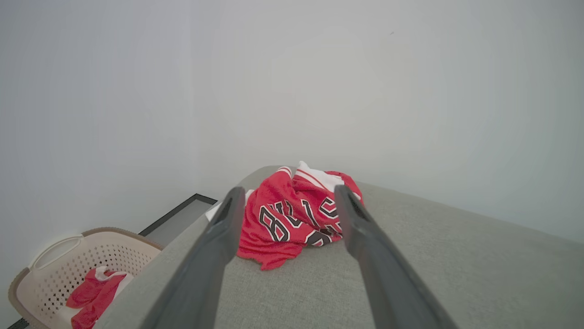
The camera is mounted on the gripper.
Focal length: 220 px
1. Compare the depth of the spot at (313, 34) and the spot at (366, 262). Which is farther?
the spot at (313, 34)
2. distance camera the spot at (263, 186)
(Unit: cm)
32.4 cm
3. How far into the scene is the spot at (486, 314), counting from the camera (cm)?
23.1 cm
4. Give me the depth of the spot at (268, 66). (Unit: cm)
64.6 cm
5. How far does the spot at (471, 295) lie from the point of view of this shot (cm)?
24.9 cm
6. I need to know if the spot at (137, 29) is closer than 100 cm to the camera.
yep
